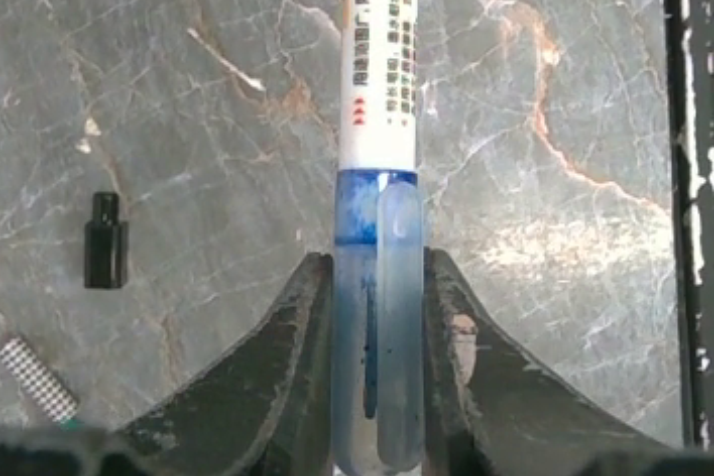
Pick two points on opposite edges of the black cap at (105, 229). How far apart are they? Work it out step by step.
Physical size ≈ 3.3 cm
Endpoints: (105, 192), (105, 287)
Size in pixels = 287 - 192 = 95 px
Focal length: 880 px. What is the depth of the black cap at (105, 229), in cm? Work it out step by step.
Depth = focal length × physical size / size in pixels = 880 × 3.3 / 95 = 30.6 cm
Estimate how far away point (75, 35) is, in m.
0.30
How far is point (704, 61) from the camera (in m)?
0.32
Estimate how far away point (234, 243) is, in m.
0.32
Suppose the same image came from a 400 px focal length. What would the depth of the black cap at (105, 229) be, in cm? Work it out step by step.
Depth = focal length × physical size / size in pixels = 400 × 3.3 / 95 = 13.9 cm
